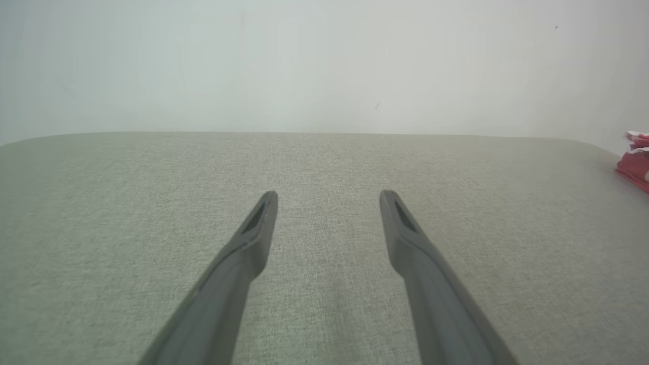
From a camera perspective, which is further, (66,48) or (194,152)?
(66,48)

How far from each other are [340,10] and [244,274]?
0.51 metres

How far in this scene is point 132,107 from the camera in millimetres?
477

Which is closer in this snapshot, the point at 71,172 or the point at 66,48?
the point at 71,172

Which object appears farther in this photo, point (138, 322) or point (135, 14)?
point (135, 14)

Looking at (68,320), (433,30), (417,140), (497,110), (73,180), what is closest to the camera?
(68,320)

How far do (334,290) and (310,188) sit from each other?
4.18 inches

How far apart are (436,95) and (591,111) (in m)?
0.49

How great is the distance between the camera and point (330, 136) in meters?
0.37

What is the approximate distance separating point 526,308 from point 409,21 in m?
0.51

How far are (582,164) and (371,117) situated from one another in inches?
14.60

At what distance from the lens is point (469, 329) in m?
0.05

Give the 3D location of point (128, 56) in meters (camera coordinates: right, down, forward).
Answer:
(-0.337, -0.217, 0.435)

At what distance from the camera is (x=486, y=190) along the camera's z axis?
0.875 feet

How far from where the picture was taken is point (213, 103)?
0.50 m

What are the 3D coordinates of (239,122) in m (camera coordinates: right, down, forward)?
(-0.173, -0.123, 0.525)

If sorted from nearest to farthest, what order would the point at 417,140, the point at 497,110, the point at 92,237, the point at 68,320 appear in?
the point at 68,320, the point at 92,237, the point at 417,140, the point at 497,110

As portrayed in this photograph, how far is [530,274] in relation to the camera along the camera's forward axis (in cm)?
18.0

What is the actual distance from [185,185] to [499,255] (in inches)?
10.72

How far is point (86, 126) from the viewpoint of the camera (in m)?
0.48

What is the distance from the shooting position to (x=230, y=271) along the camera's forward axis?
0.231 ft

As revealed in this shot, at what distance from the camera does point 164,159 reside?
272 millimetres

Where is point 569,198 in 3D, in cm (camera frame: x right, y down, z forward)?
(27.3, 1.8, 26.9)
